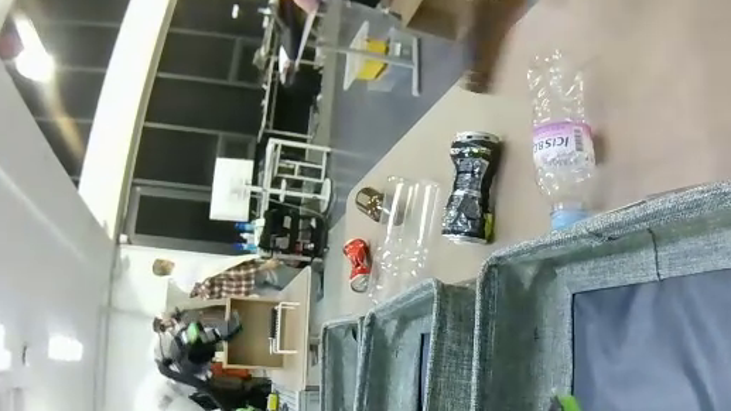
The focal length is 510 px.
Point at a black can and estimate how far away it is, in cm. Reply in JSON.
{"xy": [468, 221], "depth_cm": 58.6}
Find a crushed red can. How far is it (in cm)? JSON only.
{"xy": [355, 249], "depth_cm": 106.8}
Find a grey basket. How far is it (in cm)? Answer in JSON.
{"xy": [723, 225], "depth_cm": 28.9}
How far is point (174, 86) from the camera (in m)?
5.694
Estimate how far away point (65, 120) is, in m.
4.750
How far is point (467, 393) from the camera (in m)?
0.490
